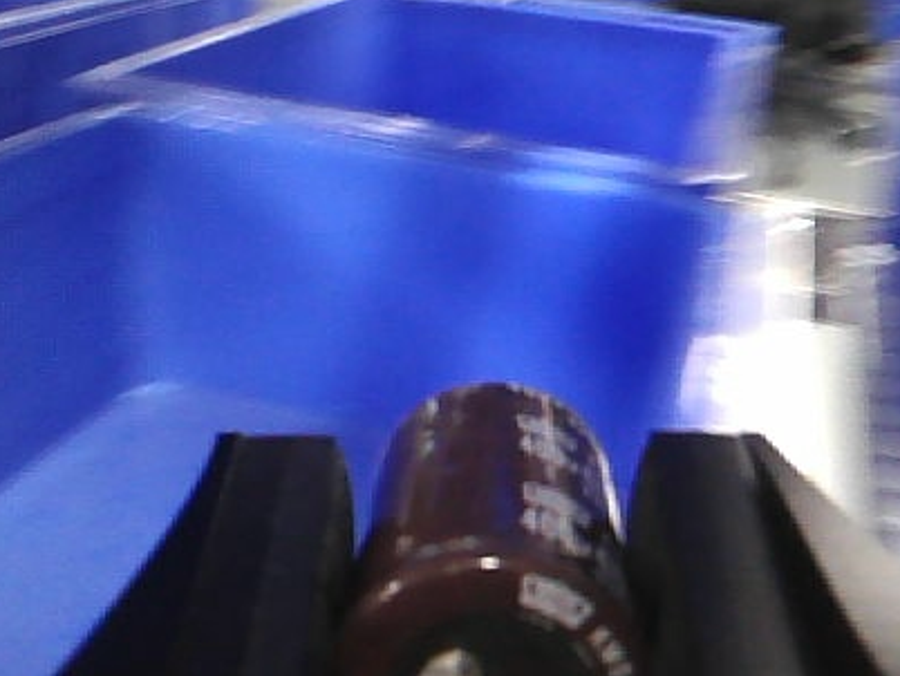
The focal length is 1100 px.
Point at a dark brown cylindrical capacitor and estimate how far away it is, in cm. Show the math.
Pixel: (498, 551)
Endpoints: (354, 584), (627, 584)
Size in pixels = 627 - 354 = 273 px
Physical size ≈ 2.6 cm
Depth = focal length · physical size / size in pixels = 1100 · 2.6 / 273 = 10.5 cm
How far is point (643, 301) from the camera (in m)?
0.52
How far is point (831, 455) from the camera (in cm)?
66.6
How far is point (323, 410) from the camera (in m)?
0.58
